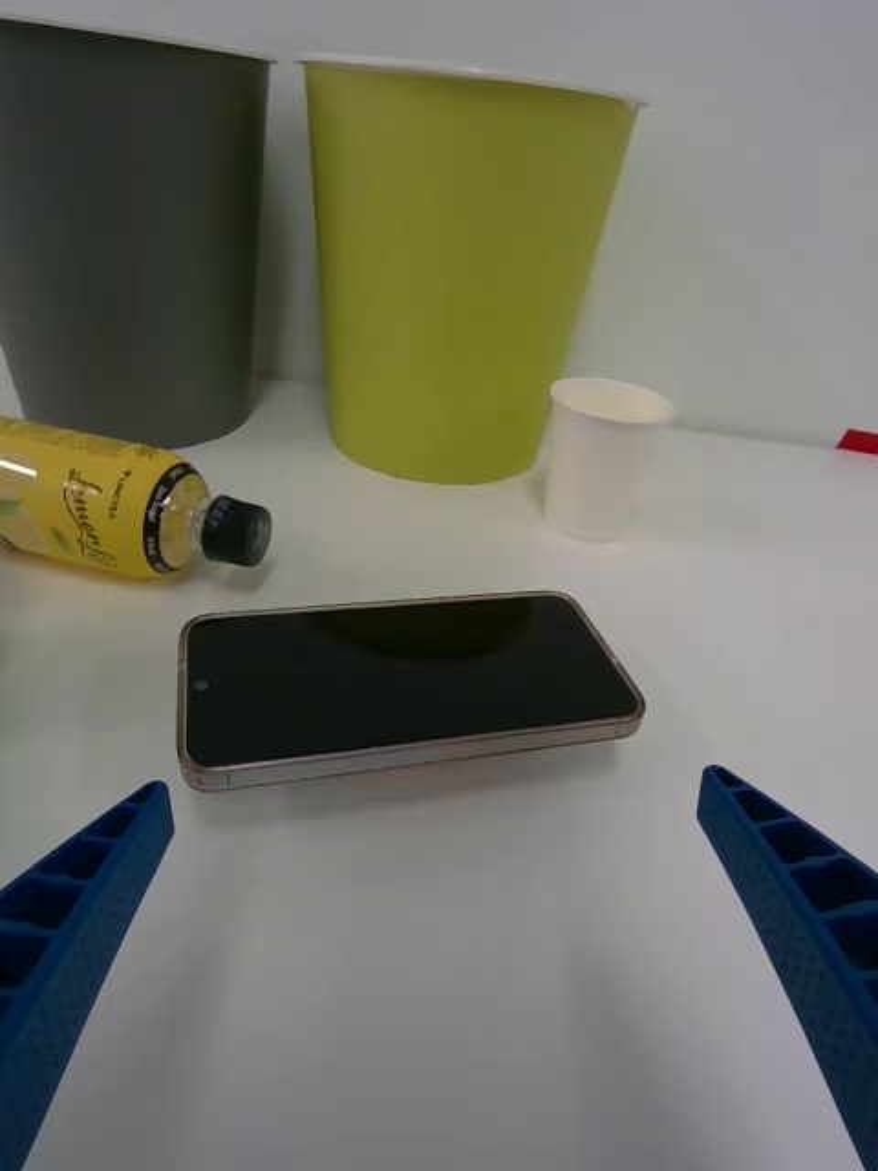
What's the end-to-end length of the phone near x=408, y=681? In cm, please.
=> That's around 16.1 cm.
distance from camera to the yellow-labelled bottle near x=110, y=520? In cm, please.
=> It's 32.1 cm away.
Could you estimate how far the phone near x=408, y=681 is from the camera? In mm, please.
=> It's roughly 258 mm from the lens.
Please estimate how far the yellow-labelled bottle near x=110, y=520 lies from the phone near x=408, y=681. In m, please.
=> Somewhere around 0.164 m.
